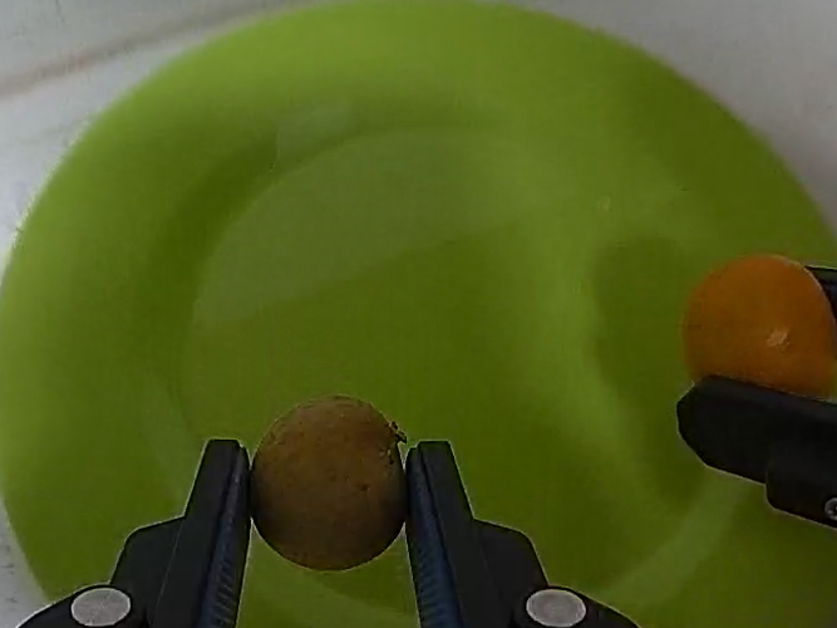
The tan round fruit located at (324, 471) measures 2.3 cm across.
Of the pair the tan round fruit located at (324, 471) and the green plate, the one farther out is the green plate.
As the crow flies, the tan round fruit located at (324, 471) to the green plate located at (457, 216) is 10.8 cm.
